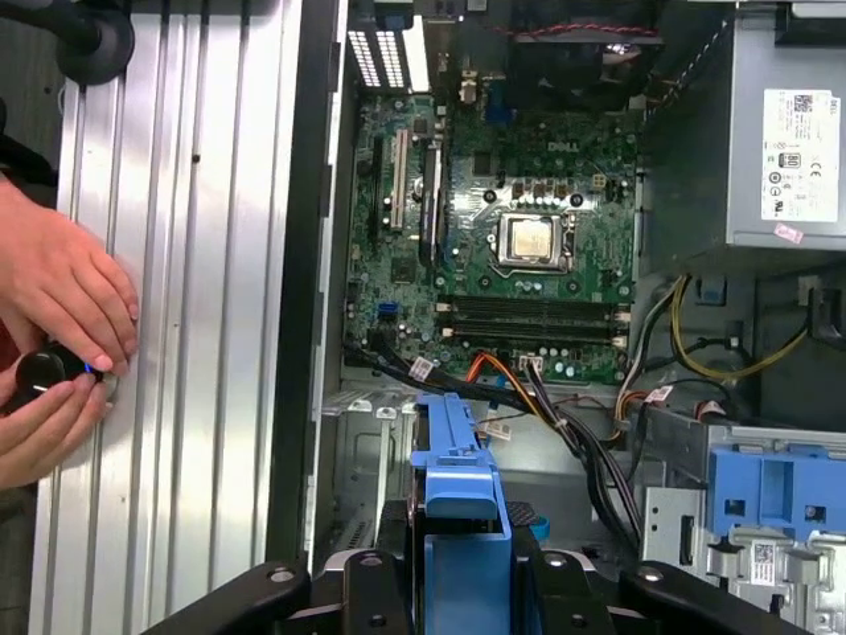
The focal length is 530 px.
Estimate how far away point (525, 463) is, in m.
0.469
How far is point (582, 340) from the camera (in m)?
0.445
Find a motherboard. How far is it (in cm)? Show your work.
Location: (492, 241)
Edges: (352, 222), (632, 241)
Size in pixels = √((632 − 352)² + (241 − 222)²) = 281 px
Physical size ≈ 24.5 cm
Depth = focal length × physical size ÷ size in pixels = 530 × 24.5 ÷ 281 = 46.2 cm
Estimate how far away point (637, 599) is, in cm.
10.7
